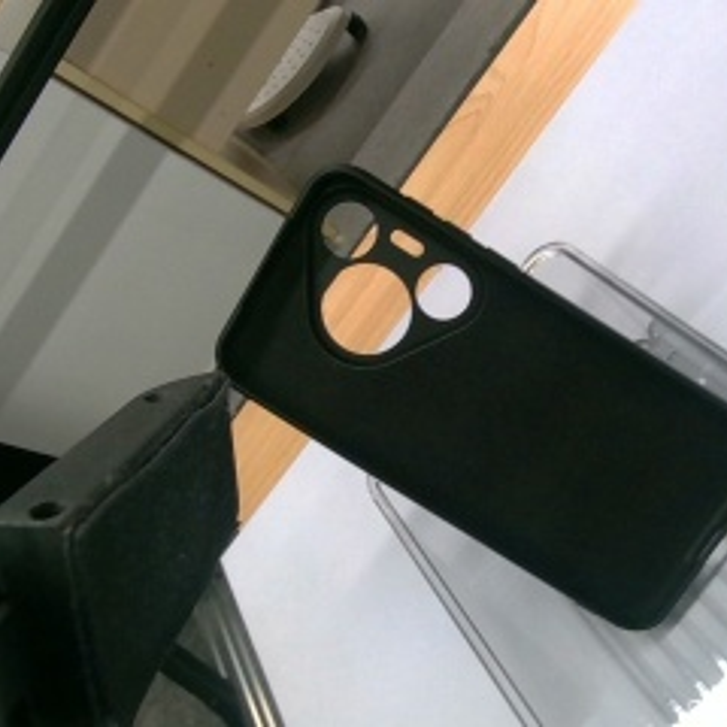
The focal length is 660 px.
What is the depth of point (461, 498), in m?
0.21
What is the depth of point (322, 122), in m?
1.69
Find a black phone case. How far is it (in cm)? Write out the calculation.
Pixel: (513, 416)
Endpoints: (266, 258), (715, 541)
Size in pixels = √((715 − 266)² + (541 − 258)²) = 531 px
Real size ≈ 16.6 cm
Depth = focal length × real size ÷ size in pixels = 660 × 16.6 ÷ 531 = 20.6 cm
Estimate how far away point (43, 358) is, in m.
1.27
